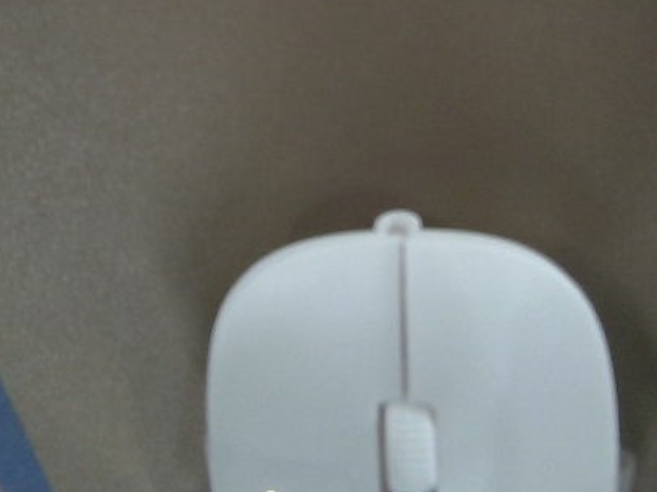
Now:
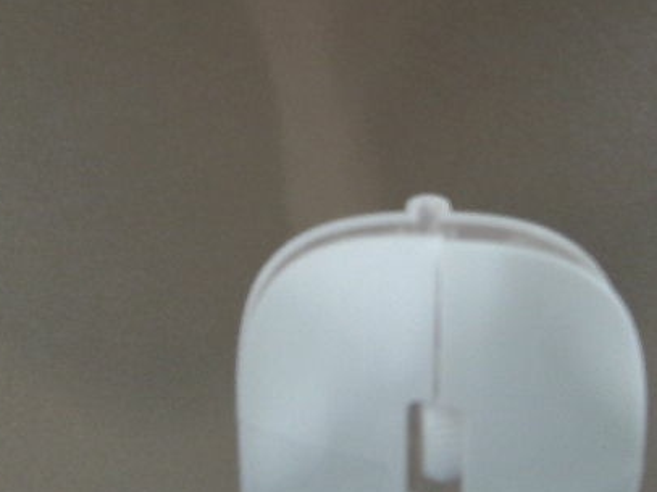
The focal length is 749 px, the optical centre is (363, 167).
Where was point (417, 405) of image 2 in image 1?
moved
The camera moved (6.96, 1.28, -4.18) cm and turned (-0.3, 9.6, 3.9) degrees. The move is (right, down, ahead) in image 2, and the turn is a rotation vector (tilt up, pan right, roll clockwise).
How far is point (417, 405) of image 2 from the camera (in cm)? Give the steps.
Match in image 1: it moved, so can't triangulate
Depth: about 11.1 cm
